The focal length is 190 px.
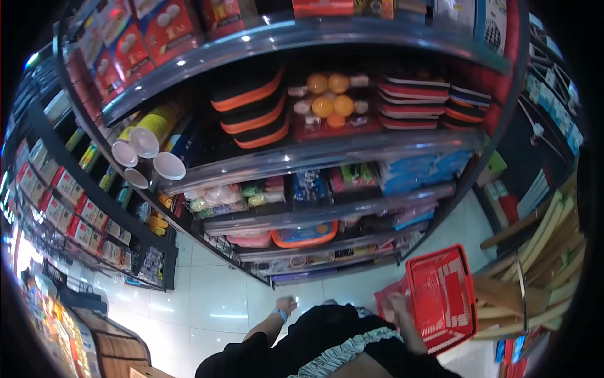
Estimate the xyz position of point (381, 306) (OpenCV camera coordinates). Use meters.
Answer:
(0.565, 0.787, 1.017)

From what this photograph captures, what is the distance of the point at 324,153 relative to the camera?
387 mm

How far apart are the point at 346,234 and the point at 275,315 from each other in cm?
47.6

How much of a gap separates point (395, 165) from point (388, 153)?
0.176ft

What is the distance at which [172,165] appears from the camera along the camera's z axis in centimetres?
29.3

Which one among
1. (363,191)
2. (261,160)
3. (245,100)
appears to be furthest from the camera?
(363,191)

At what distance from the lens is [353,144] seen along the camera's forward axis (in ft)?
1.303

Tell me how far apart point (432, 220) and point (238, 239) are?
2.875 ft

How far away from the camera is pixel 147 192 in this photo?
1.294 feet

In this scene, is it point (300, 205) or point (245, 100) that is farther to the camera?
point (300, 205)

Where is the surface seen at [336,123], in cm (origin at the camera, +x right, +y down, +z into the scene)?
(8.4, -13.4, 38.3)

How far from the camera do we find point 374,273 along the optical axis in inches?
54.22

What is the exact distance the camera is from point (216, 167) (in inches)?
15.83

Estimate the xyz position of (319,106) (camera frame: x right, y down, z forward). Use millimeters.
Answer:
(43, -153, 341)

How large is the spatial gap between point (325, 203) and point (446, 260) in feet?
2.456

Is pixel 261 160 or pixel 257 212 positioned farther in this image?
pixel 257 212

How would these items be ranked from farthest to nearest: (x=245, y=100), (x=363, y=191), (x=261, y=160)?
(x=363, y=191)
(x=261, y=160)
(x=245, y=100)

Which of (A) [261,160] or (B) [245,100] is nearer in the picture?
(B) [245,100]

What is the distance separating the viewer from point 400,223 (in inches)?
28.52

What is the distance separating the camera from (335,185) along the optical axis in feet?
1.915

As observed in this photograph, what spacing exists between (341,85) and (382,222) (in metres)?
0.571

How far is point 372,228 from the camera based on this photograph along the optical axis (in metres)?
0.736

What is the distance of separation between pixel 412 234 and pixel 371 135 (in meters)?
0.831
